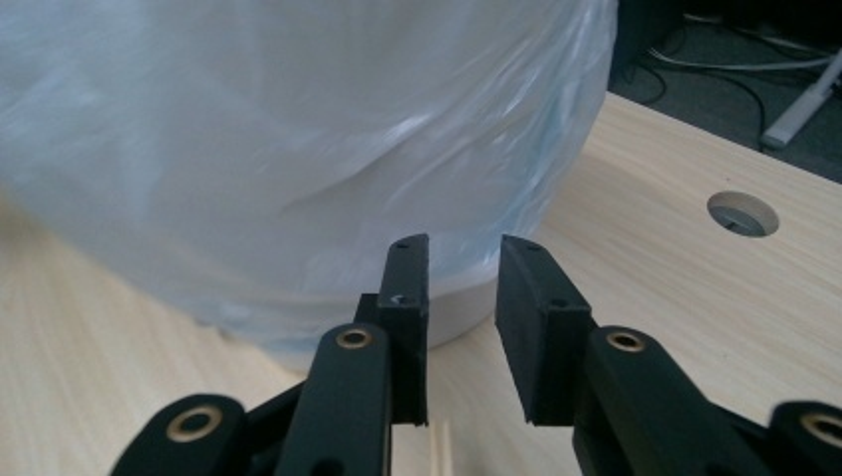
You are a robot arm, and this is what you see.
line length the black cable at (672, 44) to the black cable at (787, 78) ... 44.0 cm
